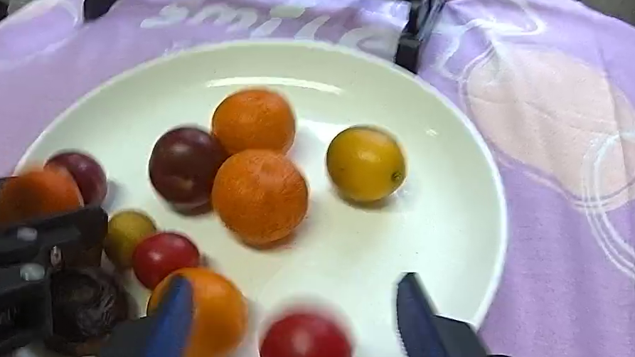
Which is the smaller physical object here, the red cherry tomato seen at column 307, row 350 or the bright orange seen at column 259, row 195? the red cherry tomato
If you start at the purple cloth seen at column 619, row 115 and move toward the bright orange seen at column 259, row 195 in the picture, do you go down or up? down
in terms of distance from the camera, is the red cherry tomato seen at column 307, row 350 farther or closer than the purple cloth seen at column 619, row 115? closer
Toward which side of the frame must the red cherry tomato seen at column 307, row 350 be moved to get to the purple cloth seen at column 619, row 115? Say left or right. right
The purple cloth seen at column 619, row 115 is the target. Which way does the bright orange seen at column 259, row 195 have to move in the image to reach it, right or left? right
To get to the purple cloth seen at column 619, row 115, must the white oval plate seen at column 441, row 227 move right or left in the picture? right
